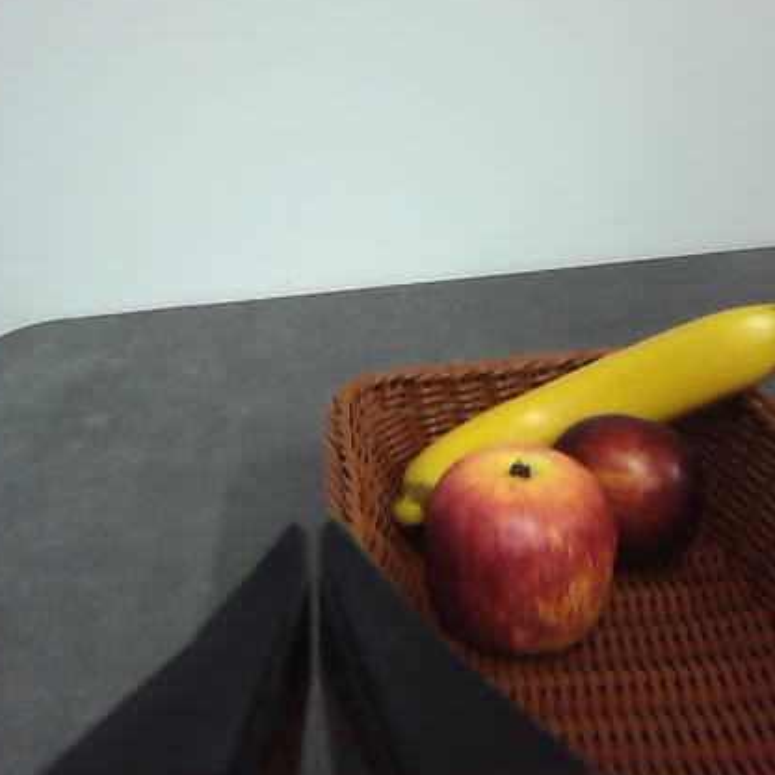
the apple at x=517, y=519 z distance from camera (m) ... 0.29
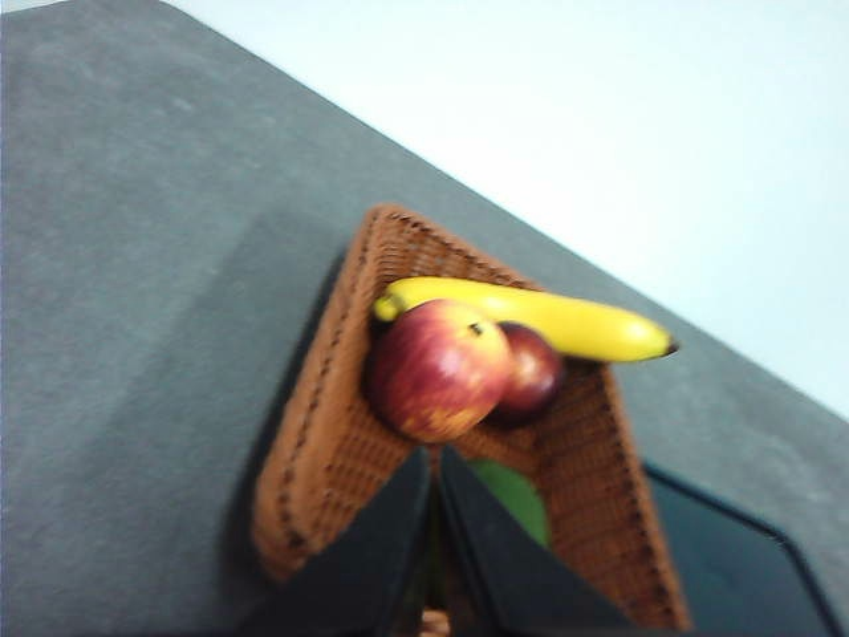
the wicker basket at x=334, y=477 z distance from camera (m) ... 0.28
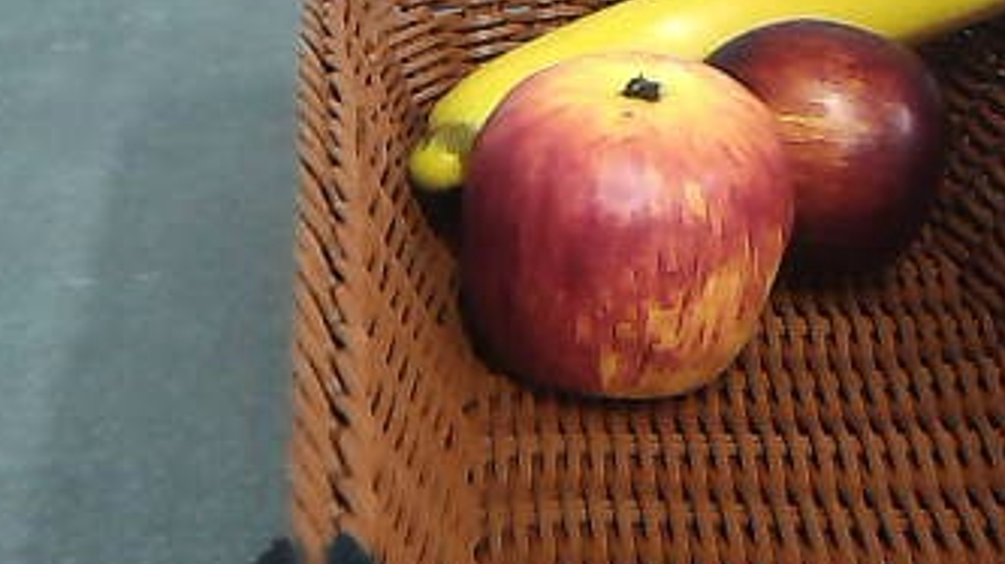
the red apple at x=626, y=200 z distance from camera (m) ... 0.27
